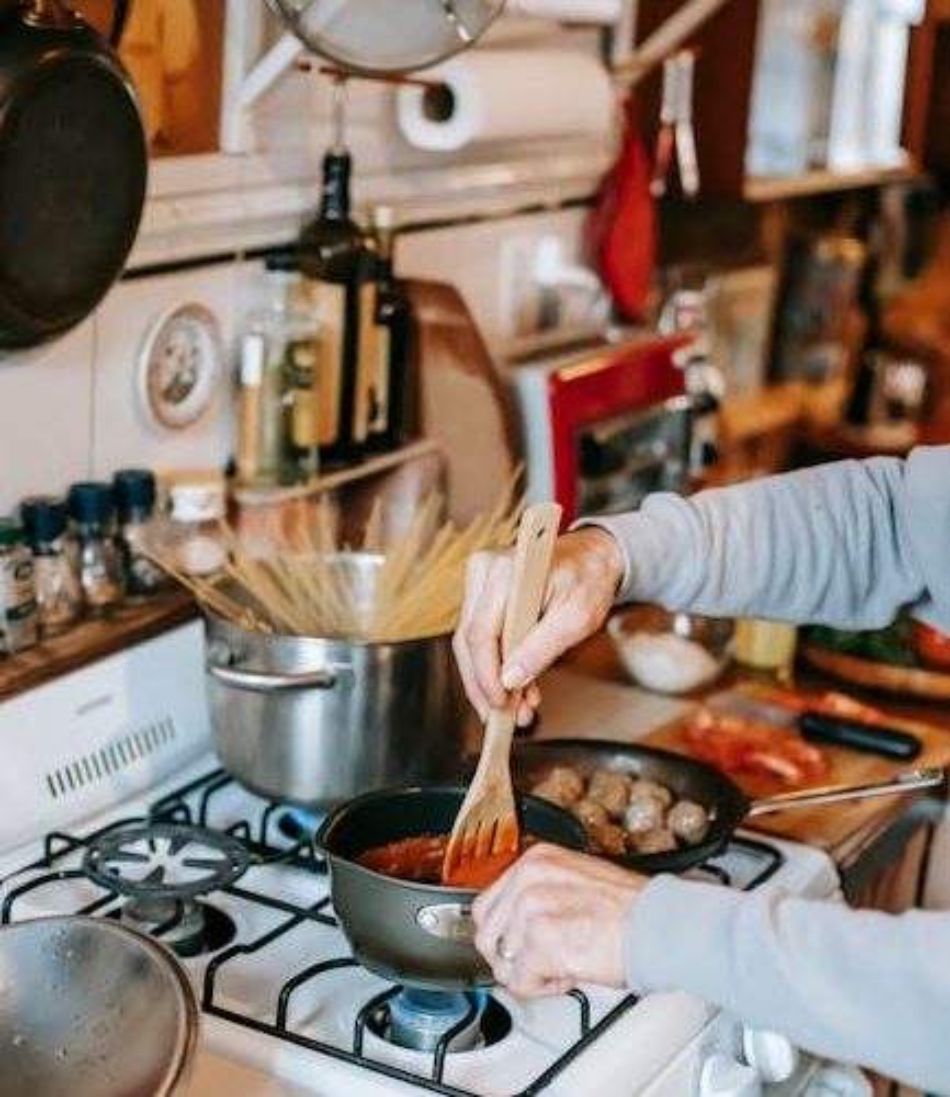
the wooden utensil located at <492, 771> size along longest axis - 0.30 m
longest extent of the olive oil bottle located at <387, 343> - 0.24 m
closest between the olive oil bottle located at <387, 343> and the wooden utensil located at <492, 771> - the wooden utensil
